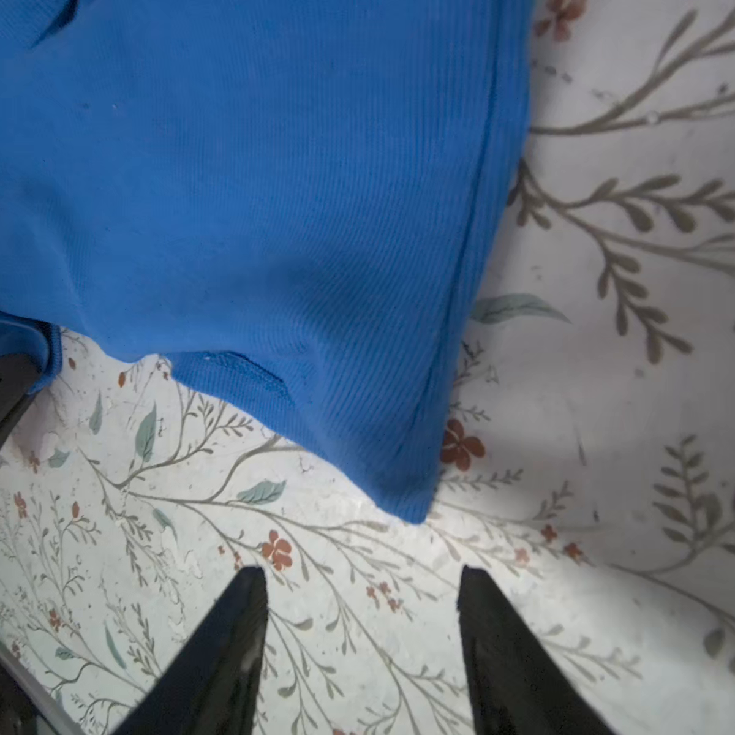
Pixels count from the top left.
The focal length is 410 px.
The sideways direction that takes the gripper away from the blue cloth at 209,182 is right.
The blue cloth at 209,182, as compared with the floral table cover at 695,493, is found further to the left in the image.
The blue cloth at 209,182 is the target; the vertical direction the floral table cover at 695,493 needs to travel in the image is up.
